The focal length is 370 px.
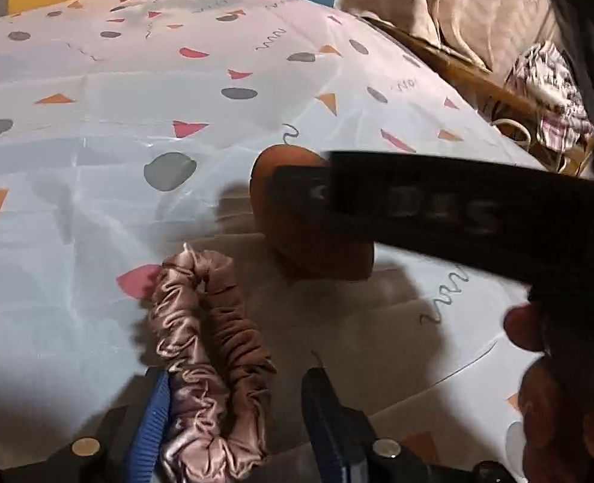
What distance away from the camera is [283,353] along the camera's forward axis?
141mm

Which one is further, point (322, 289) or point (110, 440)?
point (322, 289)

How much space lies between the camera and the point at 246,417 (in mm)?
109

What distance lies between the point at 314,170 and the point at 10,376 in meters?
0.131

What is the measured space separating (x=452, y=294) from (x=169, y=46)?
396 mm

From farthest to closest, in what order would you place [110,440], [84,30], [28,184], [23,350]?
[84,30], [28,184], [23,350], [110,440]

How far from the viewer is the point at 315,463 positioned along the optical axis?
0.368ft

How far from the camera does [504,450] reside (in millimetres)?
139

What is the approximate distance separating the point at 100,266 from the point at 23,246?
4.0 cm

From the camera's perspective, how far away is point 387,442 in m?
0.077

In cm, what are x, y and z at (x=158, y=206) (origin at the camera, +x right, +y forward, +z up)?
(-6.8, 17.4, 1.8)

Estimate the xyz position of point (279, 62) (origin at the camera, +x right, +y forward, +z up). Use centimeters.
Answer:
(-1.2, 36.1, 19.0)

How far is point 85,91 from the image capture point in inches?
9.60

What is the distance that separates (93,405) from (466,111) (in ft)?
1.757

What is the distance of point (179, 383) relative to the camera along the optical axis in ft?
0.360

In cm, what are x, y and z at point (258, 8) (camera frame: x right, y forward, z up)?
(-4.1, 46.3, 34.4)

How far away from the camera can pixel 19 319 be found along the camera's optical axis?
108mm

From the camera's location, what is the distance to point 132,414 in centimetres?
7.9

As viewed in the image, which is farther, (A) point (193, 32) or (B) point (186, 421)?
(A) point (193, 32)

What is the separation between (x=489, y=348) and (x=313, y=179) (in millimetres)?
144

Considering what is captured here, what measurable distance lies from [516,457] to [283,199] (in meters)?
0.169

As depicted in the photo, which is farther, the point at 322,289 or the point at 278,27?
the point at 278,27

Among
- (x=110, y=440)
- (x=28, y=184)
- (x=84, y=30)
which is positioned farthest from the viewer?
(x=84, y=30)
